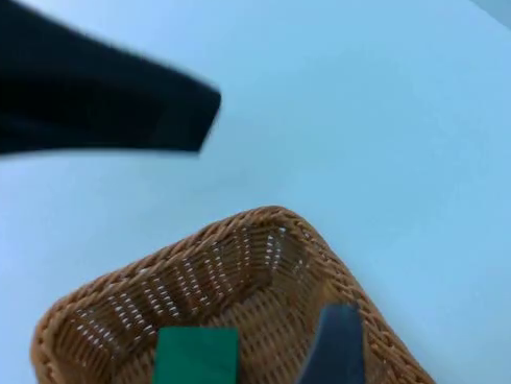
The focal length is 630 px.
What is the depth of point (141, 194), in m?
0.53
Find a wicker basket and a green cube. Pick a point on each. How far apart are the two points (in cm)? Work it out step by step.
Wicker basket: at (259, 273), depth ≈ 46.5 cm
Green cube: at (196, 361), depth ≈ 38.2 cm
Offset across the image ≈ 5.1 cm
Depth offset = 46.5 − 38.2 = 8.3 cm
Total distance = √(offset across the image² + depth offset²) = √(5.1² + 8.3²) = 9.7 cm
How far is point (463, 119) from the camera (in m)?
0.60
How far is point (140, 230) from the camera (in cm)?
50.8
